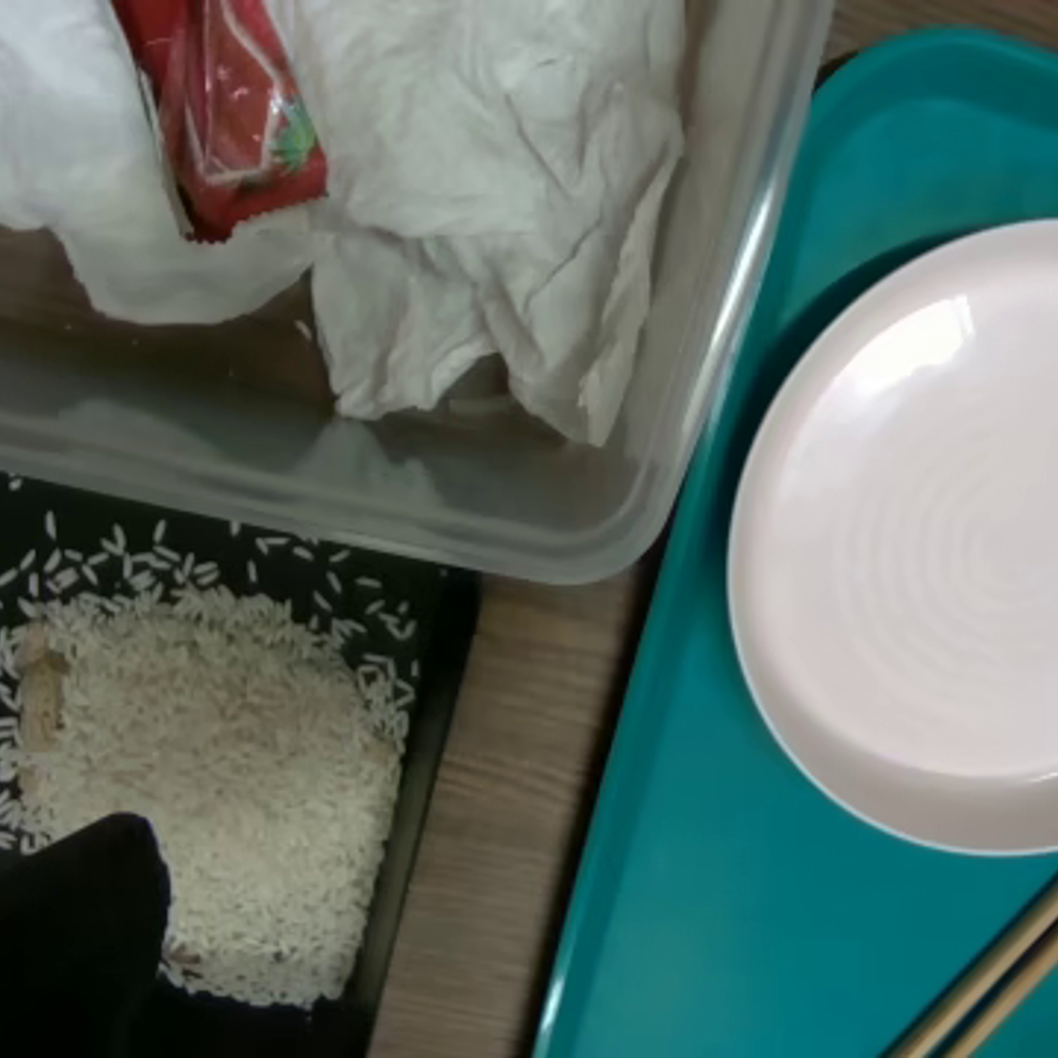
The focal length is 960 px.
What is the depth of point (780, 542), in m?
0.282
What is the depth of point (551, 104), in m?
0.236
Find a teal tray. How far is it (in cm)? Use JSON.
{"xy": [771, 927], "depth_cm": 31.2}
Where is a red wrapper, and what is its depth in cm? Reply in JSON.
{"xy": [248, 163], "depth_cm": 21.9}
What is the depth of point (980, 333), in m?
0.277
